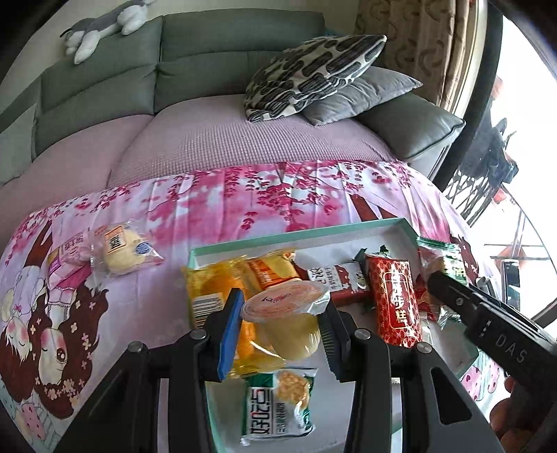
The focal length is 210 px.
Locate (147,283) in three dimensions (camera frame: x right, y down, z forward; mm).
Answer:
(-149, 50, 209)

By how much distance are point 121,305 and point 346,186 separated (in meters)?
0.383

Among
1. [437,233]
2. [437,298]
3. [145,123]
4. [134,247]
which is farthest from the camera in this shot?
[145,123]

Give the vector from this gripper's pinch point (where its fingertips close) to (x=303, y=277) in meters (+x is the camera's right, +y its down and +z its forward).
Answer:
(0.025, 0.002, 0.073)

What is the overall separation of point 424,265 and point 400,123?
1.786 ft

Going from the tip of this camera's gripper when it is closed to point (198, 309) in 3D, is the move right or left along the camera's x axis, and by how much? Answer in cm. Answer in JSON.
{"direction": "left", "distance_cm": 5.7}

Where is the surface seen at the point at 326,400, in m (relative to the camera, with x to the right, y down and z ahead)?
(0.044, 0.147, 0.151)

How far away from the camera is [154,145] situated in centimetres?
40.5

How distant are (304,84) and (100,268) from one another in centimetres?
54.1

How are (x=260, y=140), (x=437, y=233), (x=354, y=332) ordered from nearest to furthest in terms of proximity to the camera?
1. (x=354, y=332)
2. (x=437, y=233)
3. (x=260, y=140)

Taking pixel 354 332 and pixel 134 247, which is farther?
pixel 134 247

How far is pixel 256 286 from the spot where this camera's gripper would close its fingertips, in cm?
5.7

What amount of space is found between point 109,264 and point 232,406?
195mm

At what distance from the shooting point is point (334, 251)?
260 mm

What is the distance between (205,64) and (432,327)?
1.047 m

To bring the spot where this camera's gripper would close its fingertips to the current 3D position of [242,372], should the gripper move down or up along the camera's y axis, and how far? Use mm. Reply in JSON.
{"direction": "down", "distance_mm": 66}

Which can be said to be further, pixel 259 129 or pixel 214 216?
pixel 259 129

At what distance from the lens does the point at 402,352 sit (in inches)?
2.61

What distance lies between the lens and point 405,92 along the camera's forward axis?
1.519 feet

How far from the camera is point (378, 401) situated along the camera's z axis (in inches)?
1.68

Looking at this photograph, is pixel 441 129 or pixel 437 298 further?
pixel 441 129

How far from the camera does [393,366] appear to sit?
0.203 feet

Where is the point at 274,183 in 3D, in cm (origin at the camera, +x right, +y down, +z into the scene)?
(-0.5, -9.1, 33.9)

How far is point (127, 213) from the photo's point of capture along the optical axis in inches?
10.60

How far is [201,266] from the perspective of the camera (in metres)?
0.221

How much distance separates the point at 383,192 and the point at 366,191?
38 millimetres

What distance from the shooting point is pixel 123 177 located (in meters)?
0.355
